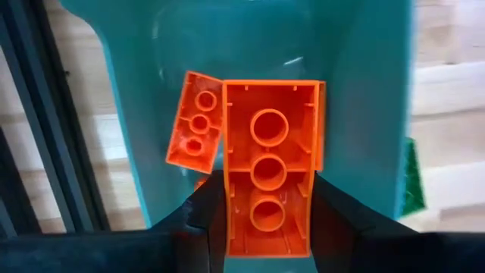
- The orange block near (270, 109) is staying where it is; to get the teal plastic bin near (334, 41) there, must it go farther from the camera or closer to it?
- Closer
- which way would the teal plastic bin near (334, 41) have to go, left or right, to be in the middle of the frame horizontally?
- Left
- Is the orange block near (270, 109) wider than a width of 1.9 cm? Yes or no?
- Yes
- If someone slid the orange block near (270, 109) over to the teal plastic bin near (334, 41), would it travel up or down in the frame?
- Up
